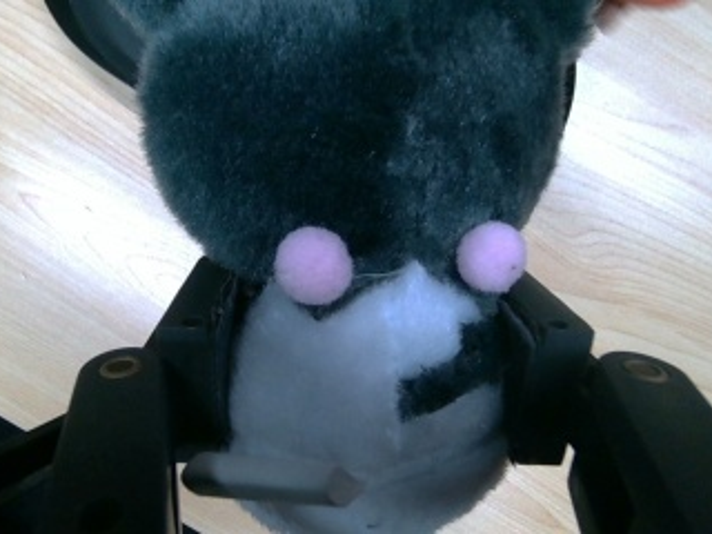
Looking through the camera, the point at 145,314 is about 29.1 cm away.
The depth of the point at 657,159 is 28.2 cm.
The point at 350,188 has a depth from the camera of 5.9 cm.
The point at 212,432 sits 7.2 cm from the camera.
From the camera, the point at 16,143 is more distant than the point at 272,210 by 21.4 cm.
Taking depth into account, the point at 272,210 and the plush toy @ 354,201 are 1.0 cm apart.
